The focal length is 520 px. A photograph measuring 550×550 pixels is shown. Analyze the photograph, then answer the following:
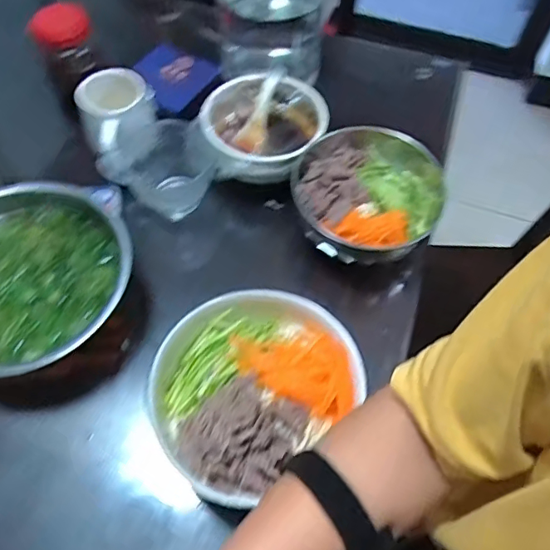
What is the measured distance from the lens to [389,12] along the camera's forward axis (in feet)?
7.71

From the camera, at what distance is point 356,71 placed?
41.09 inches

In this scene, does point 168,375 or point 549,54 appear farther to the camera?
point 549,54

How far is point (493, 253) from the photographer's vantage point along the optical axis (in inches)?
42.50

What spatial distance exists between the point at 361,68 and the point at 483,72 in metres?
1.25

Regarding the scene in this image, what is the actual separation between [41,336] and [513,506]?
1.489 ft

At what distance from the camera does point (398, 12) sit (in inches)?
92.09

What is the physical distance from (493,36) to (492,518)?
239.3 cm

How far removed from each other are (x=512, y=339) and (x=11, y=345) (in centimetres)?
46.7

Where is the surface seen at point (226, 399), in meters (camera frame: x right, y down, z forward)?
(-0.044, 0.112, 0.473)

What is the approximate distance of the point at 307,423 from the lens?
471mm

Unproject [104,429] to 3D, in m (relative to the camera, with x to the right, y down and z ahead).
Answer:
(-0.192, 0.174, 0.590)

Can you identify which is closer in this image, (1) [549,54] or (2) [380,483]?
(2) [380,483]

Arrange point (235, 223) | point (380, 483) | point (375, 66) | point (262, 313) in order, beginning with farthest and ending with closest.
point (375, 66) → point (235, 223) → point (262, 313) → point (380, 483)

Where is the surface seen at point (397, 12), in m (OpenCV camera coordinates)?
(0.549, -1.174, 2.346)

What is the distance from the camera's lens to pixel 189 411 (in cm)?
48.6

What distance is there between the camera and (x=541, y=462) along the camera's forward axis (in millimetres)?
277

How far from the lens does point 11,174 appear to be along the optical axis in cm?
158.5

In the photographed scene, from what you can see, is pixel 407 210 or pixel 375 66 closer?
pixel 407 210

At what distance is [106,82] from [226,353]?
404mm

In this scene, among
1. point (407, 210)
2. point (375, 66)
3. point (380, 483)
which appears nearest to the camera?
point (380, 483)

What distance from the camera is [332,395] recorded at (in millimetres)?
477

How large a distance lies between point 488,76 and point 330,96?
1183 millimetres
